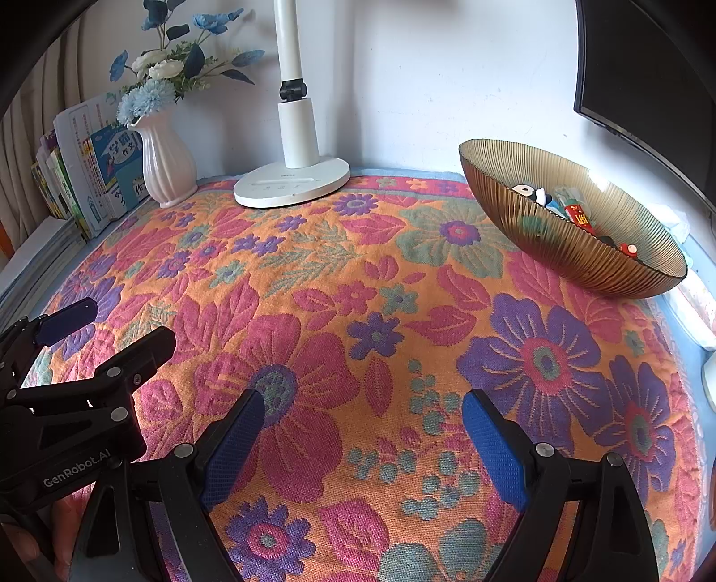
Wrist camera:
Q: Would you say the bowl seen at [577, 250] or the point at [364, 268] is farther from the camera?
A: The point at [364, 268] is the more distant one.
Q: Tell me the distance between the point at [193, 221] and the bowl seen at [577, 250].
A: Roughly 15.2 inches in a straight line.
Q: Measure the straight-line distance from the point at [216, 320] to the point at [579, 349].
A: approx 9.9 inches
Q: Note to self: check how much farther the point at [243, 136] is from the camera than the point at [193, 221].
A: Roughly 3.9 inches.
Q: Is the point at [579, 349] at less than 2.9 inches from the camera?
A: No
